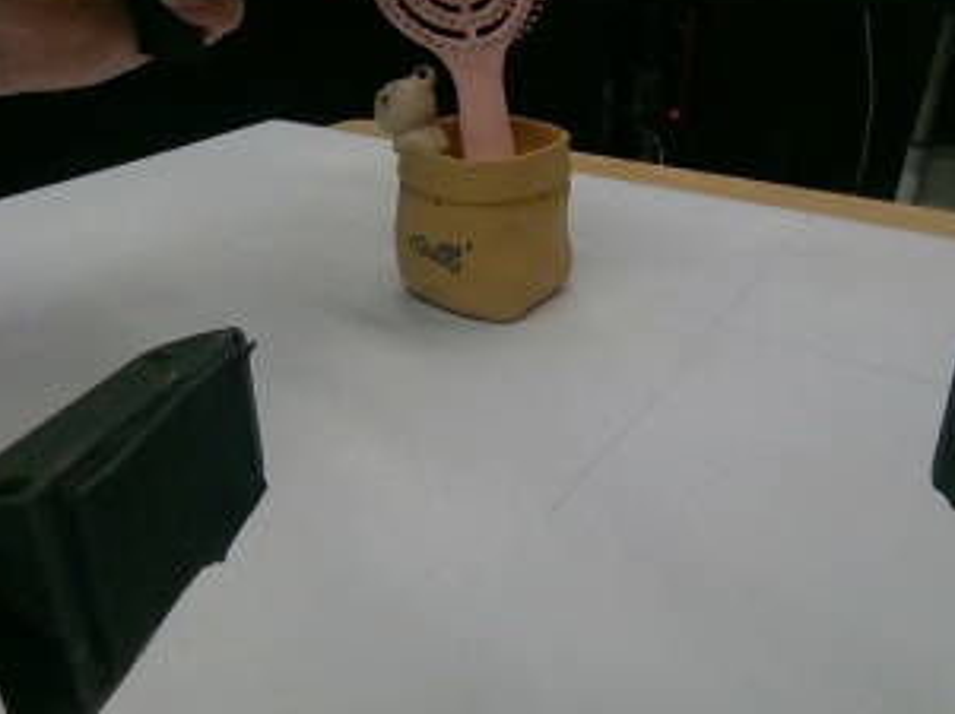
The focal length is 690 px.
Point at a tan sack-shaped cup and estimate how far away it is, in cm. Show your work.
Position in the image: (480, 223)
Edges: (398, 218), (566, 218)
Span in pixels = 566 - 398 = 168 px
Real span: about 7.7 cm
Depth = focal length * real span / span in pixels = 690 * 7.7 / 168 = 31.6 cm
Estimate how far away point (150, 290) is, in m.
0.362
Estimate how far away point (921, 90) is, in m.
1.459
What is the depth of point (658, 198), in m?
0.448
